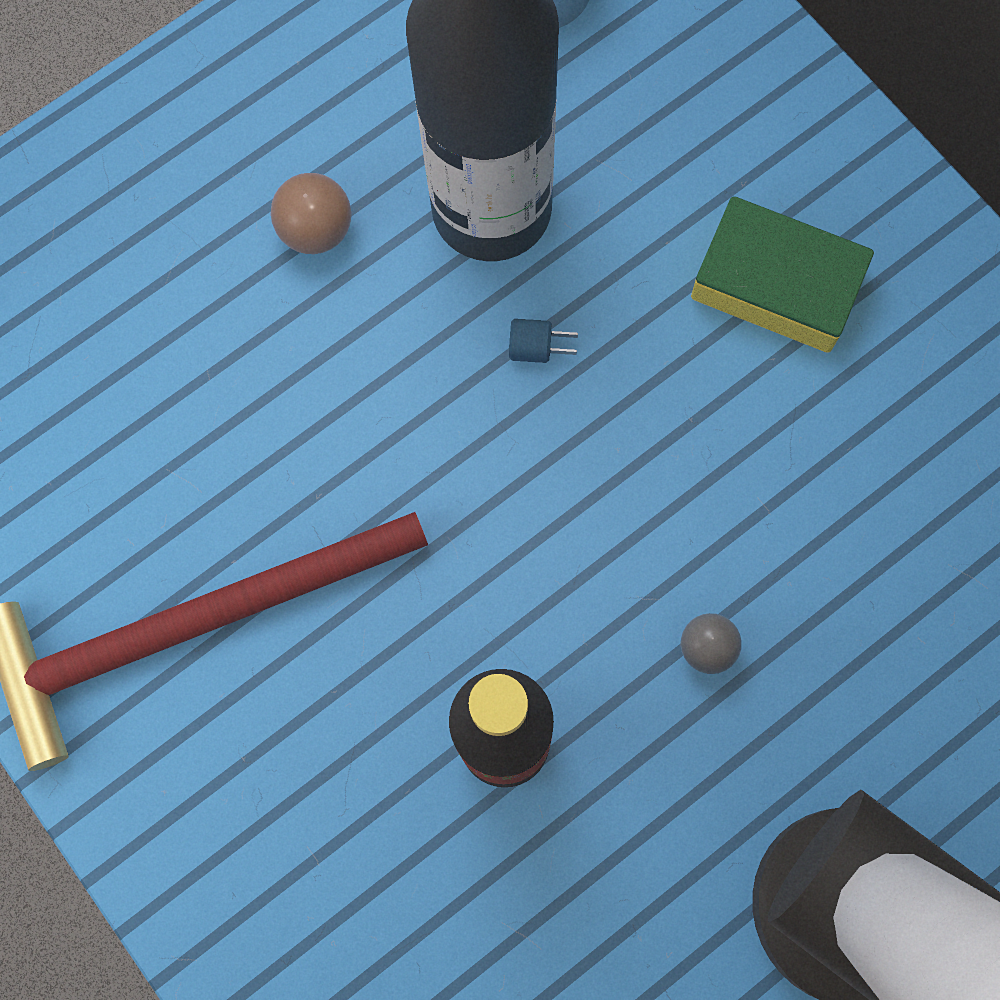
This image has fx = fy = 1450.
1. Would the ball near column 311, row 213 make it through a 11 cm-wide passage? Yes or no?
Yes.
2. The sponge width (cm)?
10.5
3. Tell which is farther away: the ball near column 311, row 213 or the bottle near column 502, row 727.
ball
